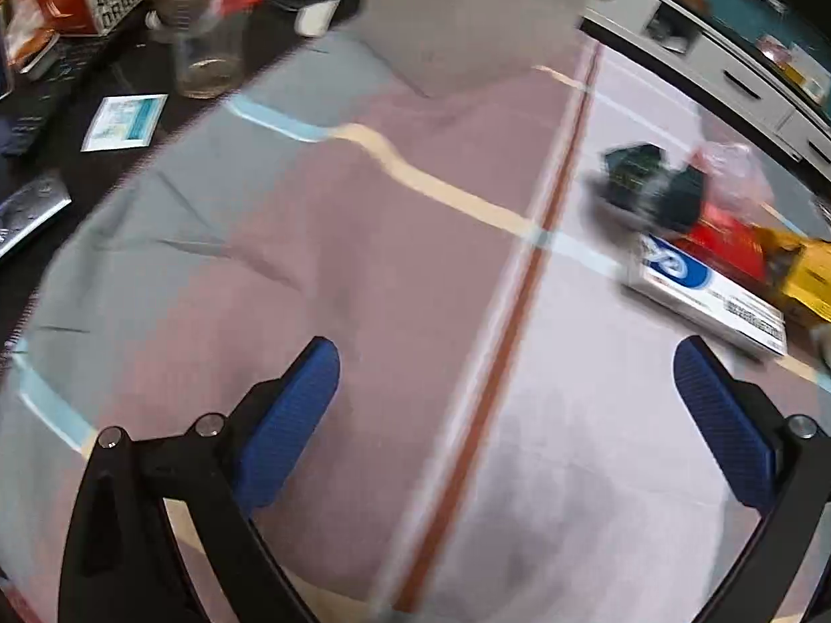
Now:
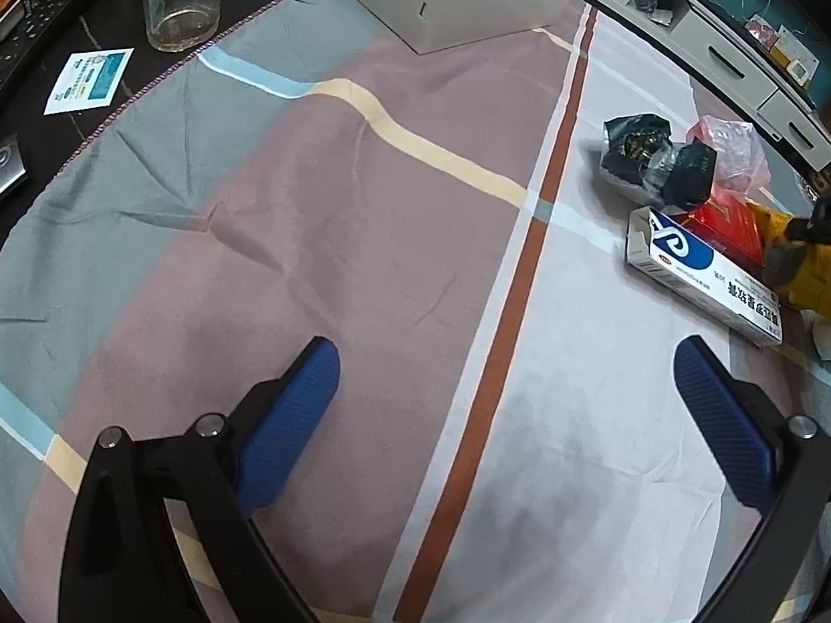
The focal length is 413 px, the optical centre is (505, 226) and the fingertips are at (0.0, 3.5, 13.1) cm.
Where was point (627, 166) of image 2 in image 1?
[622, 194]
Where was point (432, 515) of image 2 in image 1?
[432, 520]
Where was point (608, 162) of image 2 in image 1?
[606, 191]
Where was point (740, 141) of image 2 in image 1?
[739, 163]
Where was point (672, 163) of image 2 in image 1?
[665, 189]
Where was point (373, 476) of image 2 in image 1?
[372, 485]
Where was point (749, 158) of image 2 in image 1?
[748, 179]
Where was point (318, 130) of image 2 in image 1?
[334, 169]
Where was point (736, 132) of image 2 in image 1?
[734, 154]
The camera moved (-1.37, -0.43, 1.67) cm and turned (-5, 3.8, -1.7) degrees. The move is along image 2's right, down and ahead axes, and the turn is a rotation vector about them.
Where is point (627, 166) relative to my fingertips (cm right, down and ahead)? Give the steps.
Same point in image 1: (622, 194)
Lens distortion: small
Without the rotation = (622, 194) rotated by (5, -3.8, 1.7) degrees = (595, 161)
Parallax in x = 595 - 627 = -32 px
Pixels from centre = 595 - 505 = 90 px
Depth = (focal length × move right - pixels from centre × move ahead) / parallax = (413 × (-1.37) - 90 × 1.67) / (-32) = (-565.81 - 150.3) / (-32) = -716.11 / (-32) = 22.4 cm
Right of the camera ≈ 6.9 cm
Down from the camera ≈ -3.4 cm
From the fingertips = (right, down, depth) - fingertips = (6.9, -3.4, 22.4) - (0.0, 3.5, 13.1) = (6.9, -6.9, 9.3) cm
Would the fingertips close on that exact spot? no
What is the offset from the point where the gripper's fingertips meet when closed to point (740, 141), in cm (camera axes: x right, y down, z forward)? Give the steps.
Same point in image 1: (739, 163)
Lens distortion: too large to triangulate
Estimated depth ≈ 28.0 cm
Right of the camera ≈ 18.4 cm
Down from the camera ≈ -6.6 cm
From the fingertips = (right, down, depth) - fingertips = (18.4, -6.6, 28.0) - (0.0, 3.5, 13.1) = (18.4, -10.1, 14.9) cm
Would the fingertips close on that exact spot? no
